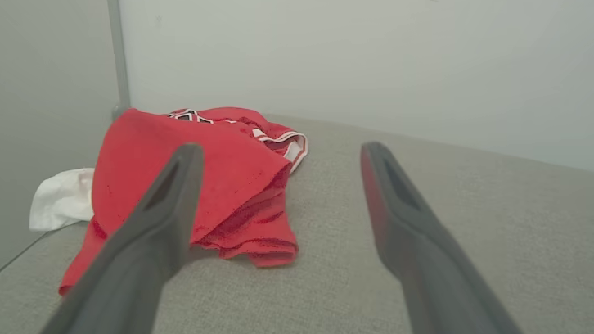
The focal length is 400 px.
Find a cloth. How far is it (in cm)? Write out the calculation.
Location: (63, 207)
Edges: (61, 172), (61, 227)
Span in pixels = 227 - 172 = 55 px
Physical span ≈ 5.0 cm
Depth = focal length · physical span / span in pixels = 400 · 5.0 / 55 = 36.4 cm
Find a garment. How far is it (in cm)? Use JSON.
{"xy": [255, 150], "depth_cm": 33.0}
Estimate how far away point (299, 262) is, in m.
0.307
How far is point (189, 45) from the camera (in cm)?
78.9
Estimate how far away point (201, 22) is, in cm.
76.2
